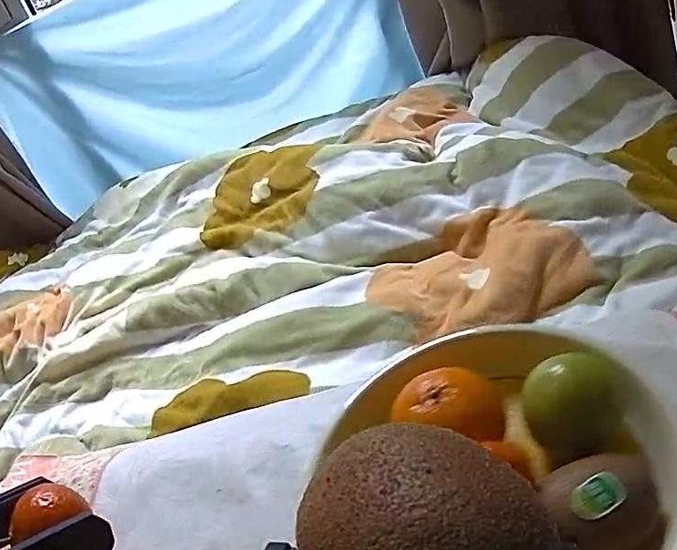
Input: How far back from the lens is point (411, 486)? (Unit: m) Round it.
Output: 0.10 meters
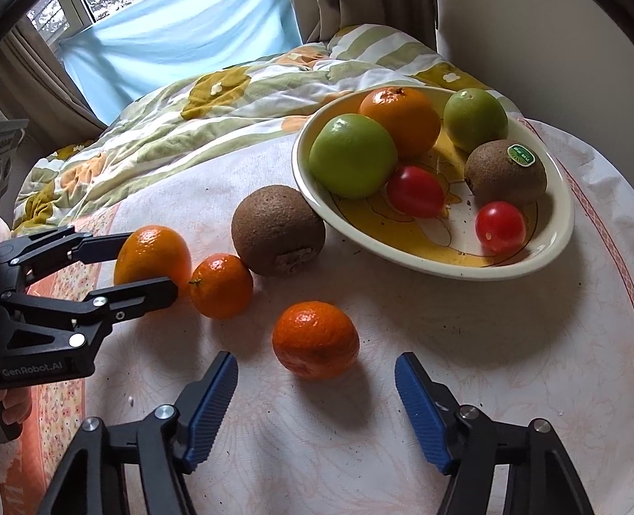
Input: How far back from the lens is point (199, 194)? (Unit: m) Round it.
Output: 0.22 meters
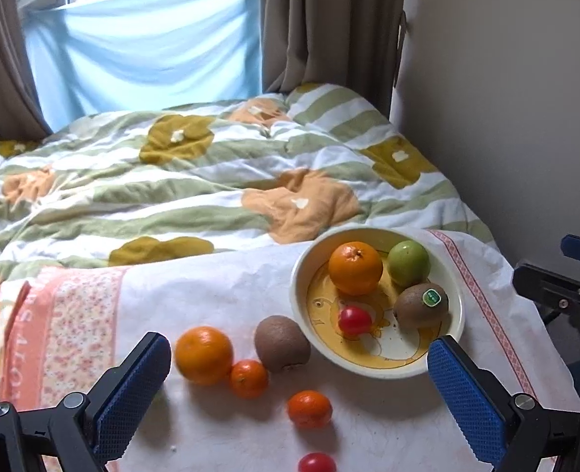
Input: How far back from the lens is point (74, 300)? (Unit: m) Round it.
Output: 0.32 meters
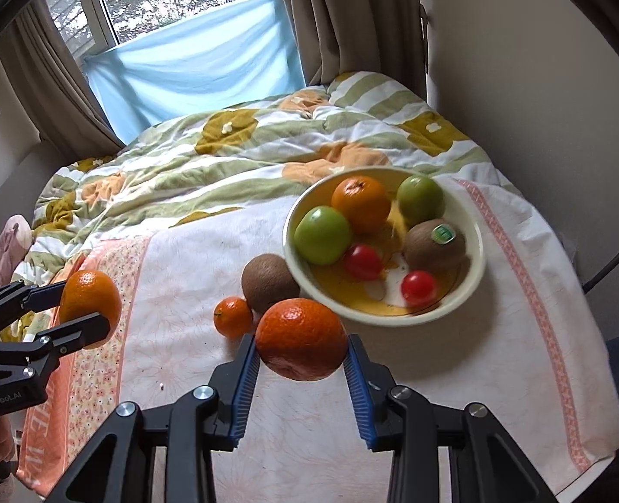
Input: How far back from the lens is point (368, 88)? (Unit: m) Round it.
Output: 0.87 meters
